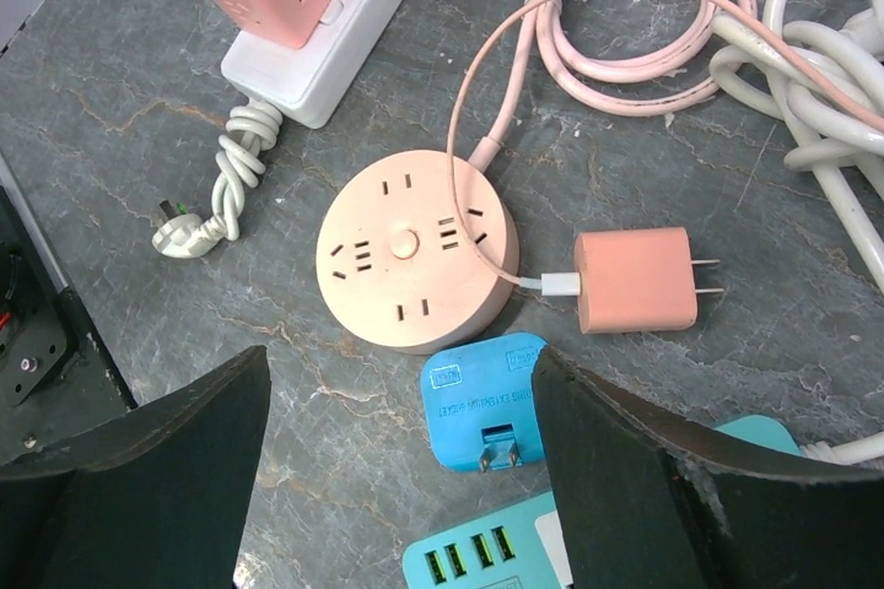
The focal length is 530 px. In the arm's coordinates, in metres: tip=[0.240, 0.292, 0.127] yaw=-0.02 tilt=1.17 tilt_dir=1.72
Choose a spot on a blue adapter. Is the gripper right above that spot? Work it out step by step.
Blue adapter: pixel (496, 411)
Where the gripper would land: (485, 384)
Error right in the image ≈ 0.004 m
Error up in the image ≈ -0.012 m
Image right, in the arm's axes = (cos(yaw), sin(yaw)) = (cos(-0.02), sin(-0.02)) = (1.000, -0.020)
Image up, in the arm's axes = (-sin(yaw), cos(yaw)) = (0.020, 1.000)
Move = error right · image right + error up · image up = 0.004 · (1.000, -0.020) + (-0.012) · (0.020, 1.000) = (0.004, -0.012) m
Goal = tip + move = (0.240, 0.292) + (0.004, -0.012) = (0.244, 0.280) m
Length of the move = √(0.004² + (-0.012)²) = 0.013 m
Lined up (within 0.02 m)? 0.013 < 0.02, so yes
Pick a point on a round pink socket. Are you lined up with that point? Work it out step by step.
Round pink socket: pixel (416, 258)
Where the gripper would land: (485, 384)
Error right in the image ≈ -0.028 m
Error up in the image ≈ 0.060 m
Image right, in the arm's axes = (cos(yaw), sin(yaw)) = (cos(-0.02), sin(-0.02)) = (1.000, -0.020)
Image up, in the arm's axes = (-sin(yaw), cos(yaw)) = (0.020, 1.000)
Move = error right · image right + error up · image up = -0.028 · (1.000, -0.020) + 0.060 · (0.020, 1.000) = (-0.027, 0.061) m
Goal = tip + move = (0.240, 0.292) + (-0.027, 0.061) = (0.213, 0.353) m
Length of the move = √((-0.027)² + 0.061²) = 0.067 m
Lined up (within 0.02 m)? 0.067 ≥ 0.02, so no
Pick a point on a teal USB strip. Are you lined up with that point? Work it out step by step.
Teal USB strip: pixel (478, 558)
Where the gripper would land: (485, 384)
Error right in the image ≈ -0.003 m
Error up in the image ≈ -0.071 m
Image right, in the arm's axes = (cos(yaw), sin(yaw)) = (cos(-0.02), sin(-0.02)) = (1.000, -0.020)
Image up, in the arm's axes = (-sin(yaw), cos(yaw)) = (0.020, 1.000)
Move = error right · image right + error up · image up = -0.003 · (1.000, -0.020) + (-0.071) · (0.020, 1.000) = (-0.004, -0.071) m
Goal = tip + move = (0.240, 0.292) + (-0.004, -0.071) = (0.236, 0.221) m
Length of the move = √((-0.004)² + (-0.071)²) = 0.071 m
Lined up (within 0.02 m)? 0.071 ≥ 0.02, so no
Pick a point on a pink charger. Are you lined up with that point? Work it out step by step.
Pink charger: pixel (635, 280)
Where the gripper would land: (485, 384)
Error right in the image ≈ 0.067 m
Error up in the image ≈ 0.038 m
Image right, in the arm's axes = (cos(yaw), sin(yaw)) = (cos(-0.02), sin(-0.02)) = (1.000, -0.020)
Image up, in the arm's axes = (-sin(yaw), cos(yaw)) = (0.020, 1.000)
Move = error right · image right + error up · image up = 0.067 · (1.000, -0.020) + 0.038 · (0.020, 1.000) = (0.068, 0.037) m
Goal = tip + move = (0.240, 0.292) + (0.068, 0.037) = (0.308, 0.329) m
Length of the move = √(0.068² + 0.037²) = 0.077 m
Lined up (within 0.02 m)? 0.077 ≥ 0.02, so no
